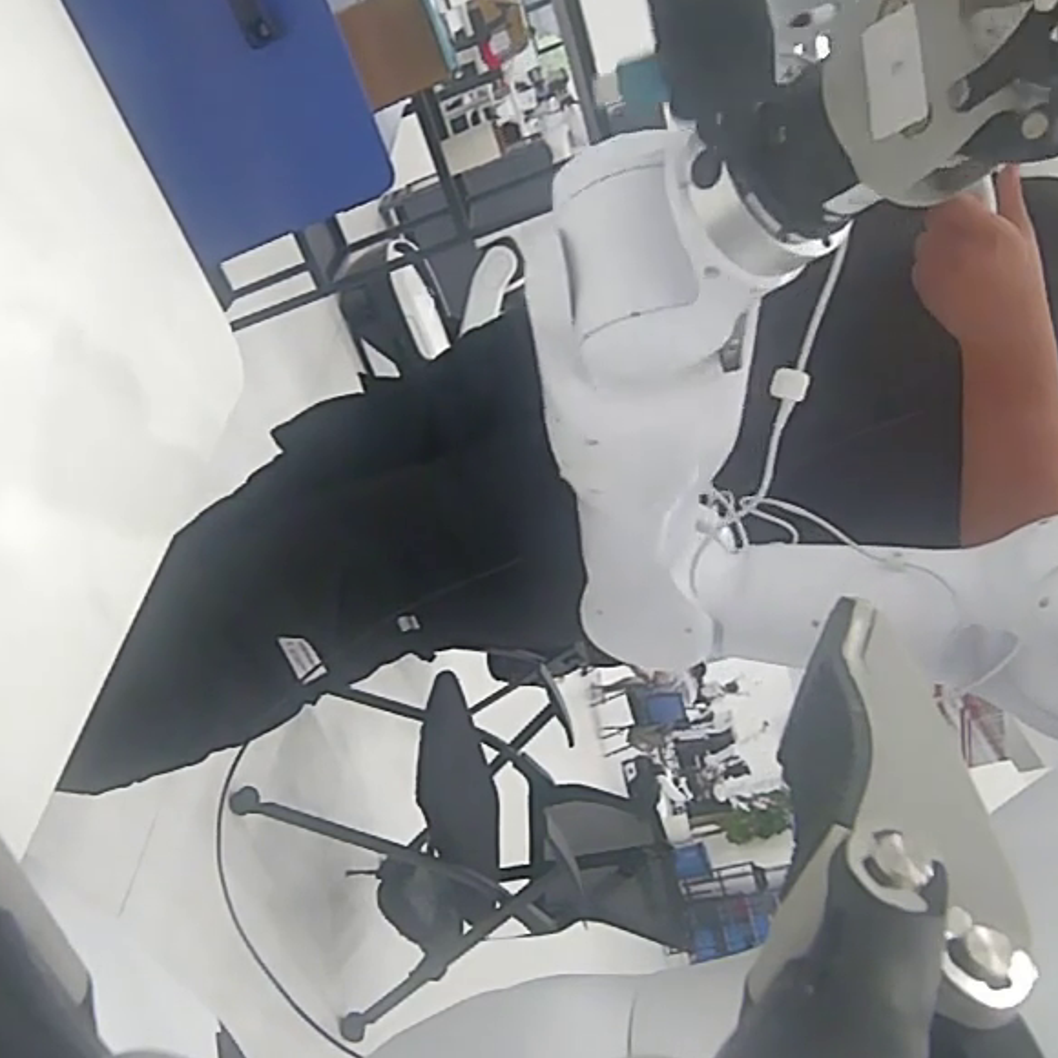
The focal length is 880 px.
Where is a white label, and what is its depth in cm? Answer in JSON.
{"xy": [894, 44], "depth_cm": 28.4}
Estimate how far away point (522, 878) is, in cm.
190.5
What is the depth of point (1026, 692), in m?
0.522
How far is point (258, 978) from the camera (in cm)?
168.2
